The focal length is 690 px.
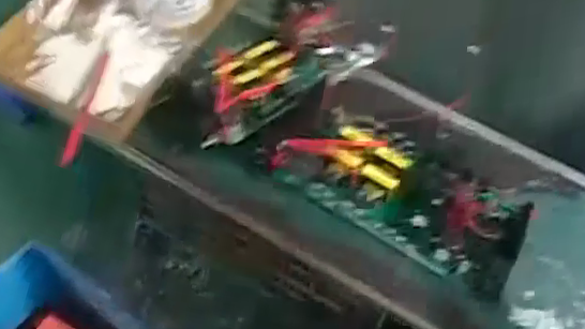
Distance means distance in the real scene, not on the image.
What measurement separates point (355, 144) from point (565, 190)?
0.872 ft

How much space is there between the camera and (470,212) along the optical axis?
793 mm

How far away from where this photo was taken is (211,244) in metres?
1.603

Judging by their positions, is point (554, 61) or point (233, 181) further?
point (554, 61)

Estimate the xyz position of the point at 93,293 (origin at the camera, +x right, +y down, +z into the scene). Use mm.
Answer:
(-355, 230, 1228)

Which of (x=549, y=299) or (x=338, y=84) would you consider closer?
(x=549, y=299)

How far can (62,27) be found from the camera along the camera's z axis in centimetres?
97.2

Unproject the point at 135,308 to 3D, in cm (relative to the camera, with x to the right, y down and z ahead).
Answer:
(-35.0, 32.0, 153.2)

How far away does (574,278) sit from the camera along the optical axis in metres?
0.771

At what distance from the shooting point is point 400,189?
790 mm

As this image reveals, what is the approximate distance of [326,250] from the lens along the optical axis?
0.772 metres

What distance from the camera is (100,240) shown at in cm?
171.3

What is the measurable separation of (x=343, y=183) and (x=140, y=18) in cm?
37.5

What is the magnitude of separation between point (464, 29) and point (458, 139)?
236mm

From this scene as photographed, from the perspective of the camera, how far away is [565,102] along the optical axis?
4.238 ft

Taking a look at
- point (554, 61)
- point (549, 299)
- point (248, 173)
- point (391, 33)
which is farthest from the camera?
point (554, 61)

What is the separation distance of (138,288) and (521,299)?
98.2 cm

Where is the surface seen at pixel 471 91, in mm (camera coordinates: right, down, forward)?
(305, -124, 1181)

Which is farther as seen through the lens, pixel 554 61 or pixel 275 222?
pixel 554 61

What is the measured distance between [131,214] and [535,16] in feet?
3.367

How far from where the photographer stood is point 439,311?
0.730 m

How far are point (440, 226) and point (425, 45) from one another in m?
0.357

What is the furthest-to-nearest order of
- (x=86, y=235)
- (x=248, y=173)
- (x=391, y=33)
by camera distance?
(x=86, y=235) > (x=391, y=33) > (x=248, y=173)
